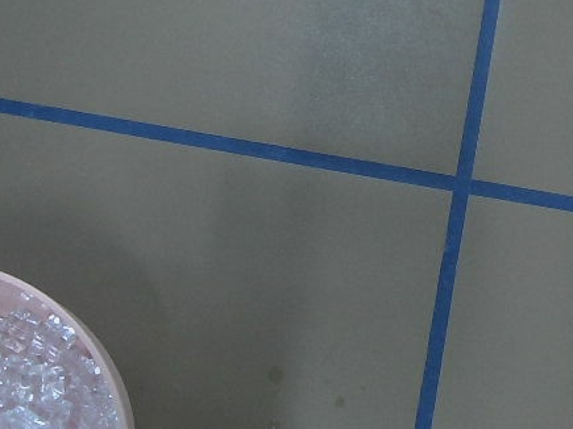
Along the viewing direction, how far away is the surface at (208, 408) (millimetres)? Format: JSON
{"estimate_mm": 377}
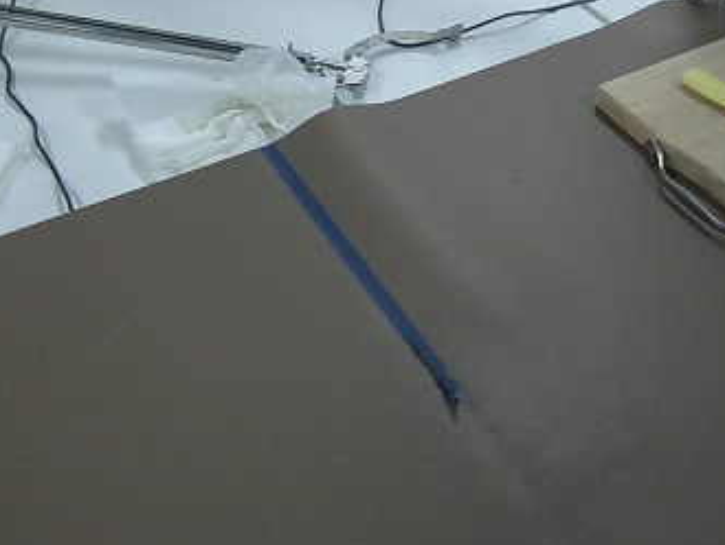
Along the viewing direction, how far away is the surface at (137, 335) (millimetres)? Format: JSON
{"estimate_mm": 569}
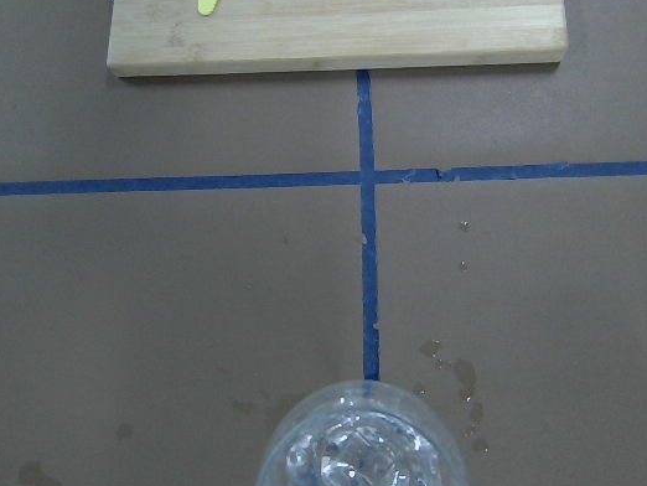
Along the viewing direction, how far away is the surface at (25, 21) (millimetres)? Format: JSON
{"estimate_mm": 457}
